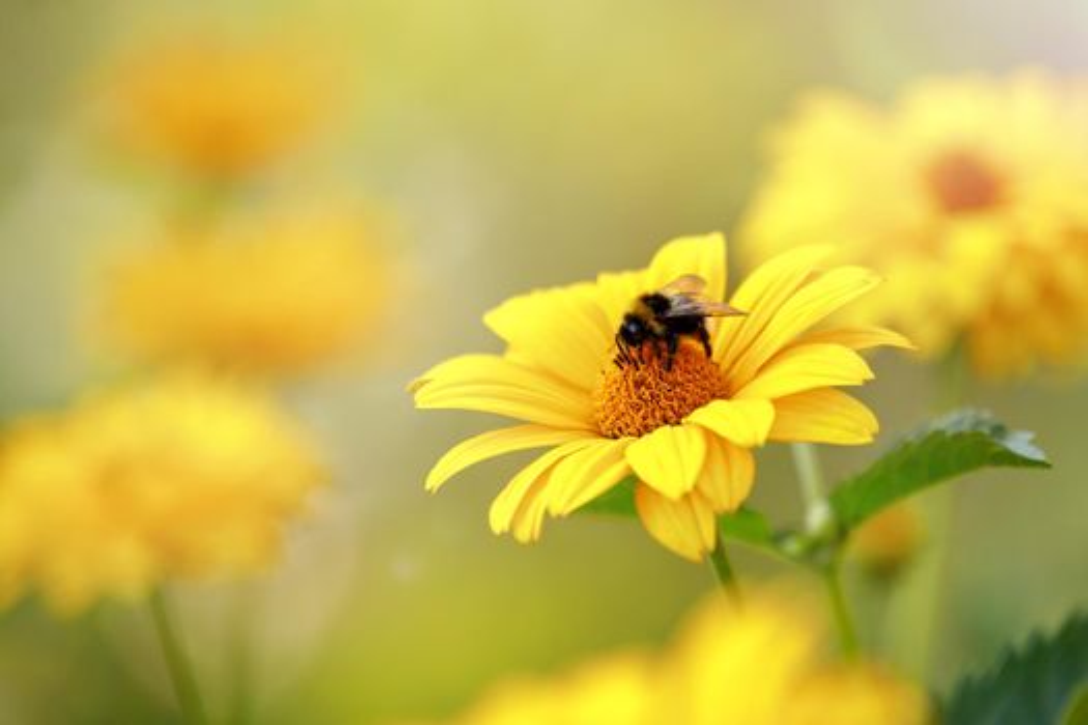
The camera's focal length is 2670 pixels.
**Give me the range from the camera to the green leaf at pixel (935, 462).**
Measured from the camera, the green leaf at pixel (935, 462) is 33 cm away.

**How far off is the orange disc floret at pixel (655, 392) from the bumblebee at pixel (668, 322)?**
Going straight from the bumblebee at pixel (668, 322) to the orange disc floret at pixel (655, 392) covers 1 cm.

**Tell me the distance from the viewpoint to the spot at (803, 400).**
Relative to the camera, the spot at (803, 400) sits at a depth of 33 cm.

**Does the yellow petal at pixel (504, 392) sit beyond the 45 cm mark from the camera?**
No

